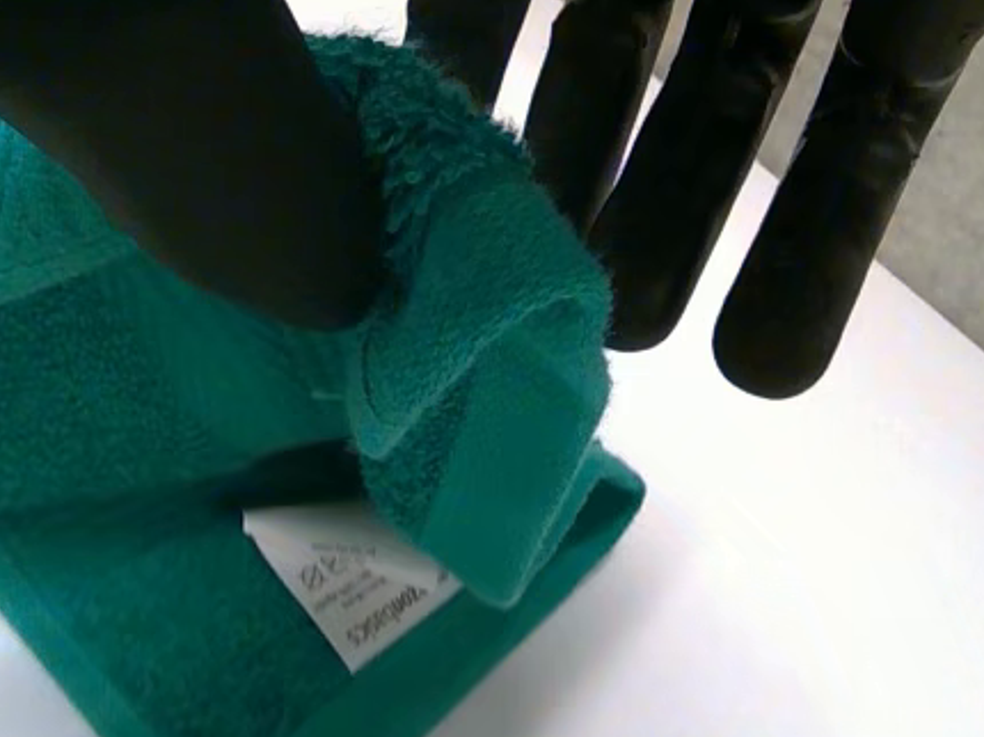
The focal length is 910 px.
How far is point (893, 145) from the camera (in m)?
0.113
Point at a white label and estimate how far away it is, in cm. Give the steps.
Location: (362, 584)
Edges: (311, 506), (406, 630)
Size in pixels = √((406 − 311)² + (630 − 506)²) = 156 px
Actual size ≈ 3.8 cm
Depth = focal length × actual size ÷ size in pixels = 910 × 3.8 ÷ 156 = 22.2 cm
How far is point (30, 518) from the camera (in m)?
0.191
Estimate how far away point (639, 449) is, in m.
0.320
